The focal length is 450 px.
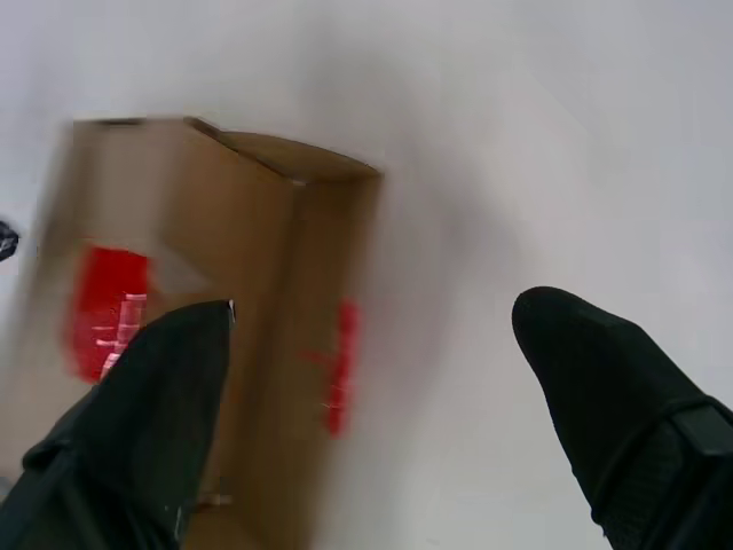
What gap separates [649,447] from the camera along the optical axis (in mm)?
61

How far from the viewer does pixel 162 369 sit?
0.066 meters

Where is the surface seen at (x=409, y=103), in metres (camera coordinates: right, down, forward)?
(0.025, -0.077, 0.209)

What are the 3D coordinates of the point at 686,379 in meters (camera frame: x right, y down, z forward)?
(0.047, 0.016, 0.063)

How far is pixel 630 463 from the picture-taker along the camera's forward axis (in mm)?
64

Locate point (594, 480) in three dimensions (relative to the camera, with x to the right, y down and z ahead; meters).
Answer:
(0.038, 0.033, 0.071)

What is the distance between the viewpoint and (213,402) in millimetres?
86

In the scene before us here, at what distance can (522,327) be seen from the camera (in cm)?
9.7

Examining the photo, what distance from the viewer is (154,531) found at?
0.206 ft

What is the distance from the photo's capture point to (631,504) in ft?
0.209

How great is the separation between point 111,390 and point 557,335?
0.074m

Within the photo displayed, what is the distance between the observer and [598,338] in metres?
0.071

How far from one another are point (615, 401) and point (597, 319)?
1.4 cm

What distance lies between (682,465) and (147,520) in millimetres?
71

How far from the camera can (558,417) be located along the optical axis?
0.272 feet
